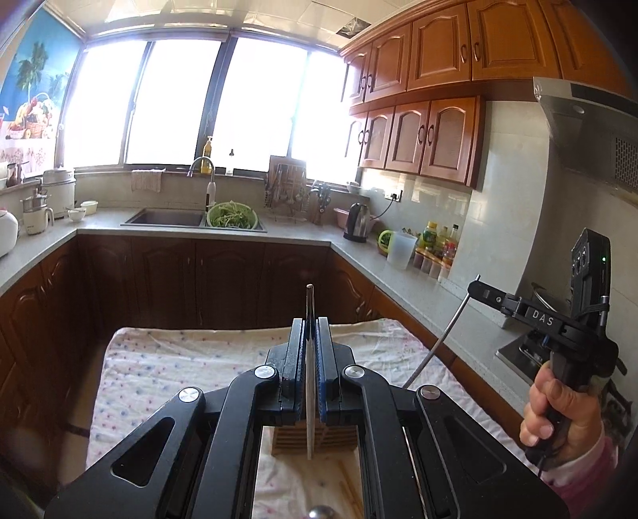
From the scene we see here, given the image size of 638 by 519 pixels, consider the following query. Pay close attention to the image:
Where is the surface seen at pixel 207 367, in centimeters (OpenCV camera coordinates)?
(-20.5, 21.7, 44.8)

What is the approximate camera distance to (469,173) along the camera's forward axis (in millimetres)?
803

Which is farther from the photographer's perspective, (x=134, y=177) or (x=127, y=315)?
(x=134, y=177)

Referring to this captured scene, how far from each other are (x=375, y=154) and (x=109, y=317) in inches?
75.41

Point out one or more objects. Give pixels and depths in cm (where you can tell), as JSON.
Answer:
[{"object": "slatted wooden utensil holder", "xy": [314, 441]}, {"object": "white cloth-covered table", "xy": [168, 371], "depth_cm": 40.3}, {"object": "thin flat metal utensil handle", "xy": [308, 399]}, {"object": "round steel spoon bowl", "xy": [321, 512]}]

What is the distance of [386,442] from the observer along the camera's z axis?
4.6 centimetres

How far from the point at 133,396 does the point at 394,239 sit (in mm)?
1129

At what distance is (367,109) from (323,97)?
516 millimetres

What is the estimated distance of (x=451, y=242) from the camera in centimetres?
112.1

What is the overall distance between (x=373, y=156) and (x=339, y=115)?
0.638 meters

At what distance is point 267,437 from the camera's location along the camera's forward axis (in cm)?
32.9

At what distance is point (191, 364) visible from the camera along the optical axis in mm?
441

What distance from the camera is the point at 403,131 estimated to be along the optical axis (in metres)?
1.171

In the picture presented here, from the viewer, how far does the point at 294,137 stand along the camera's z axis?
5.852 ft

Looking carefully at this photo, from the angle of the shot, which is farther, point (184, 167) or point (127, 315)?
point (184, 167)

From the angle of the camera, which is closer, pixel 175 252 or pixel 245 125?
pixel 175 252

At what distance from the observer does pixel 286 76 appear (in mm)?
1568

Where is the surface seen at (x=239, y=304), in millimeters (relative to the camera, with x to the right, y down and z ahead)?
(-381, 236, 1338)
